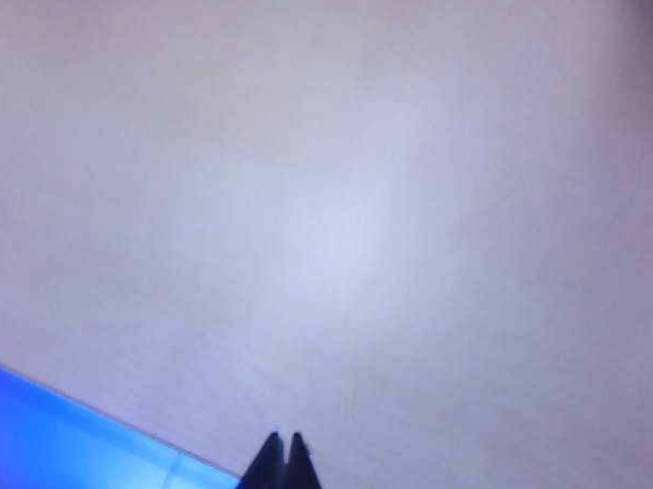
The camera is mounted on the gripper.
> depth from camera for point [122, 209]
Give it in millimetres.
Close to 172 mm.
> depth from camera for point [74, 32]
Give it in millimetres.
Close to 184 mm.
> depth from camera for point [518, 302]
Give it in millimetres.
Close to 165 mm.
